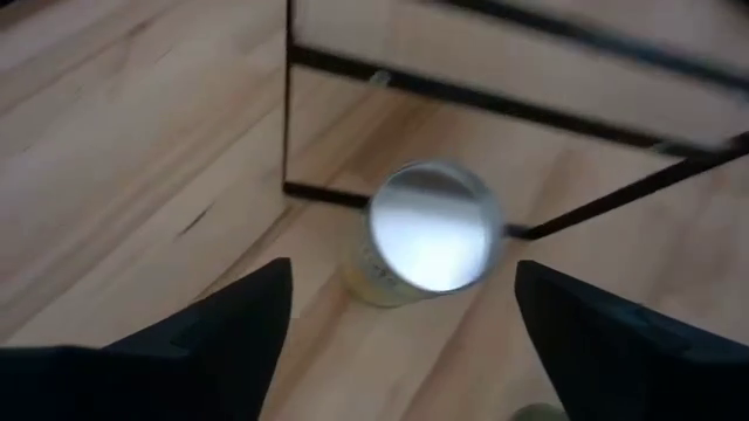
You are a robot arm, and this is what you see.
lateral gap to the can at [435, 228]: 0.7 inches to the right.
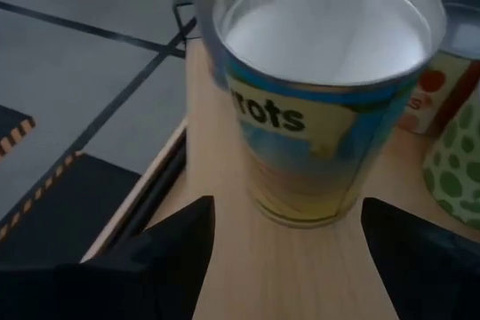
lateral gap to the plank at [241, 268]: 0.9 inches to the left.
